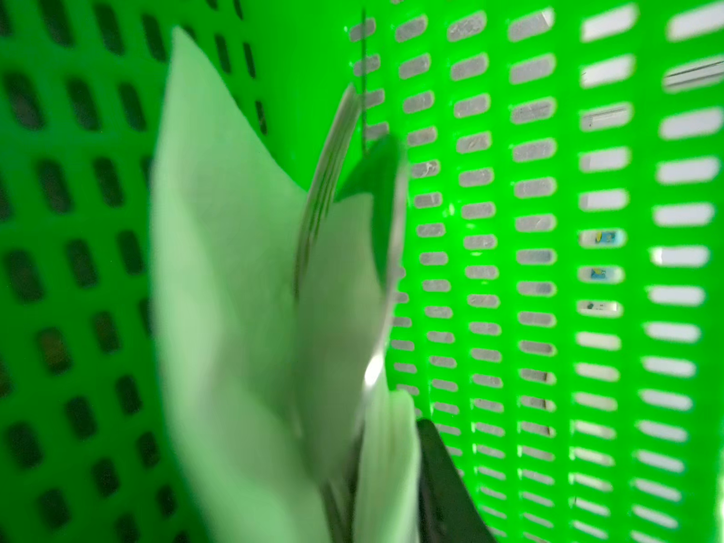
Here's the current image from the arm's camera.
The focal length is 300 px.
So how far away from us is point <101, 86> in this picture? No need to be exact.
2 in
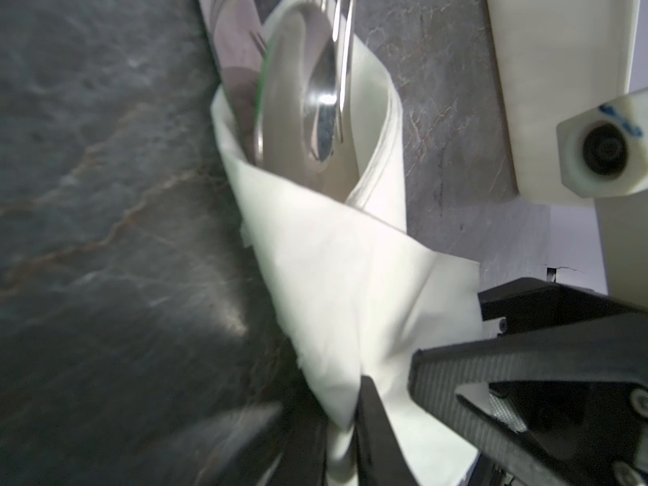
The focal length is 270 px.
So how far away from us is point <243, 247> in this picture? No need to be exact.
3 in
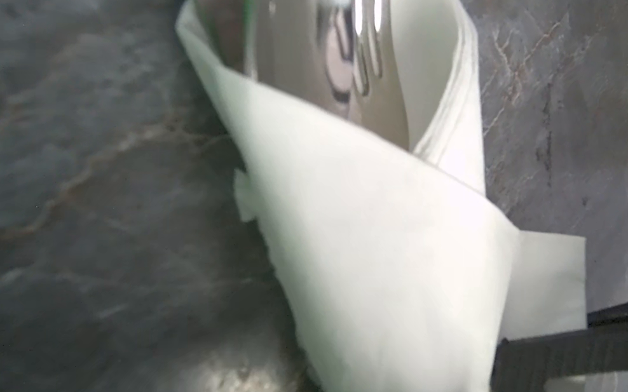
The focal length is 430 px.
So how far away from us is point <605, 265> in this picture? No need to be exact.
7 in
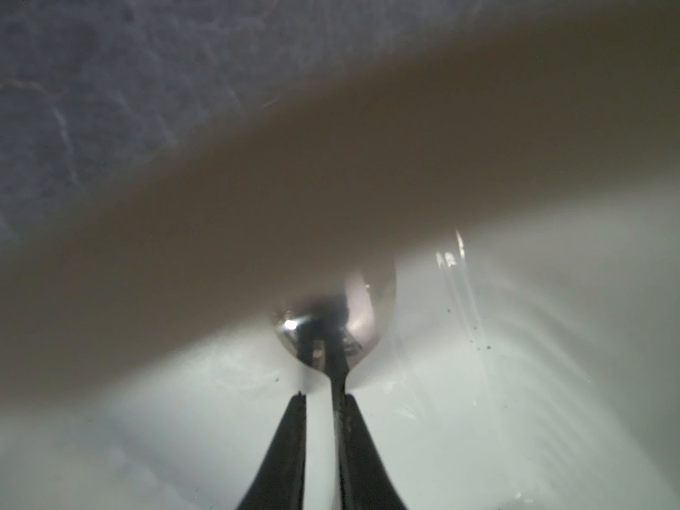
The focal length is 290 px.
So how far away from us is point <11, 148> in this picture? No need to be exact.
2 in
